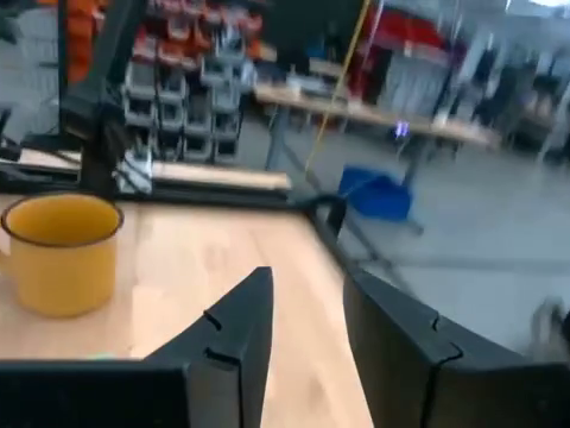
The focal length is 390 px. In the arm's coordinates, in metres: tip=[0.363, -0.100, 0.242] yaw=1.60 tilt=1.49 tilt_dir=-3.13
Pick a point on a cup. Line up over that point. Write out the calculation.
Cup: pixel (59, 226)
Going straight down, the gripper lands: below the image
Offset right in the image ≈ -0.209 m
Offset up in the image ≈ 0.282 m
Image right, in the arm's axes = (cos(yaw), sin(yaw)) = (cos(1.60), sin(1.60)) = (-0.029, 1.000)
Image up, in the arm's axes = (-sin(yaw), cos(yaw)) = (-1.000, -0.029)
Move = offset right · image right + offset up · image up = -0.209 · (-0.029, 1.000) + 0.282 · (-1.000, -0.029) = (-0.276, -0.217) m
New position = tip + move = (0.363, -0.100) + (-0.276, -0.217) = (0.087, -0.317) m
Distance to move = √((-0.276)² + (-0.217)²) = 0.351 m
Lined up before moving (within 0.02 m)? 0.351 ≥ 0.02, so no
